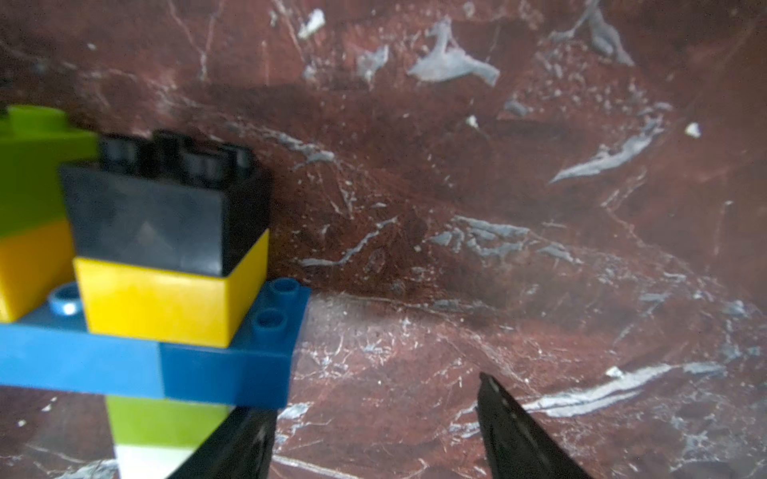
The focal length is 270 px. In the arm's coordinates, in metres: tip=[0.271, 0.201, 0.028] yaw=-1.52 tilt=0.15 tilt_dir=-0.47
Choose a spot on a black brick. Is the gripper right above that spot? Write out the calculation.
Black brick: at (166, 216)
Where the gripper would land: (376, 349)
Gap right in the image ≈ -0.050 m
Gap up in the image ≈ 0.063 m
Image right, in the arm's axes = (cos(yaw), sin(yaw)) = (cos(-1.52), sin(-1.52)) = (0.051, -0.999)
Image up, in the arm's axes = (-sin(yaw), cos(yaw)) = (0.999, 0.051)
Move = gap right · image right + gap up · image up = -0.050 · (0.051, -0.999) + 0.063 · (0.999, 0.051) = (0.060, 0.053) m
Target = tip + move = (0.271, 0.201) + (0.060, 0.053) = (0.331, 0.254) m
Length of the move = √(0.060² + 0.053²) = 0.080 m
Lined up (within 0.02 m)? 0.080 ≥ 0.02, so no
